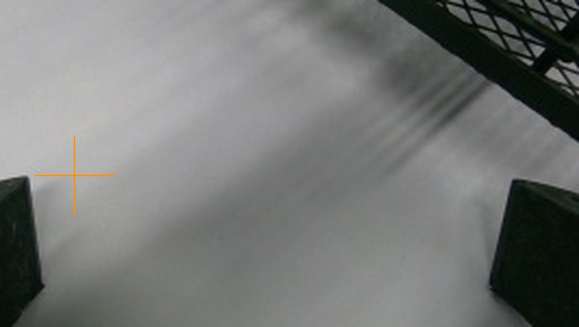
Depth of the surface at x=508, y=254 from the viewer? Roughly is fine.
4 inches.
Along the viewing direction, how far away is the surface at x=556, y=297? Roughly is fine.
4 inches.
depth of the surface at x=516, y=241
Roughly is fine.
4 inches.
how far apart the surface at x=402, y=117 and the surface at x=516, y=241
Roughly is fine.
2 inches.
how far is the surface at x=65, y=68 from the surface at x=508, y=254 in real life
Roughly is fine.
5 inches.
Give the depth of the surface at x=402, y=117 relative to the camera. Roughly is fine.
6 inches.
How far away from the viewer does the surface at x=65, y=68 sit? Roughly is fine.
5 inches.
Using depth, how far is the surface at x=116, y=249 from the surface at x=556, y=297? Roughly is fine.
4 inches.
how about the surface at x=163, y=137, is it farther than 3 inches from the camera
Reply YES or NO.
YES.
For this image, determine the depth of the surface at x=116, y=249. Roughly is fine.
5 inches.
